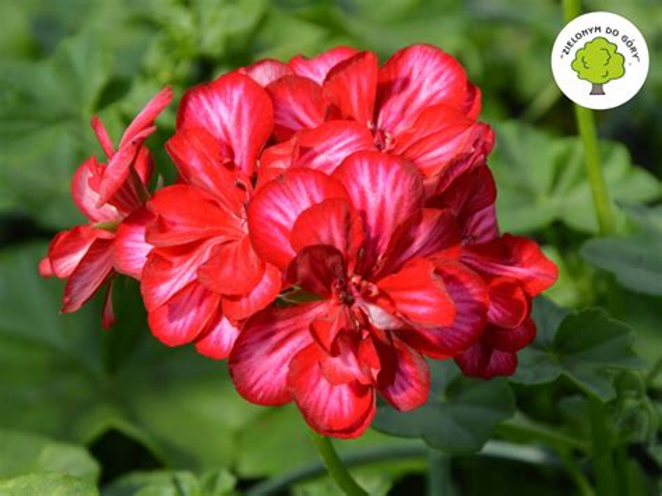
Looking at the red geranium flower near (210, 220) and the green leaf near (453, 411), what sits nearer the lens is the red geranium flower.
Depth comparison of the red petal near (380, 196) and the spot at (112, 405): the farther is the spot at (112, 405).
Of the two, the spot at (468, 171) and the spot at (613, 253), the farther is the spot at (613, 253).
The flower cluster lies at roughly 32.1 cm from the camera.
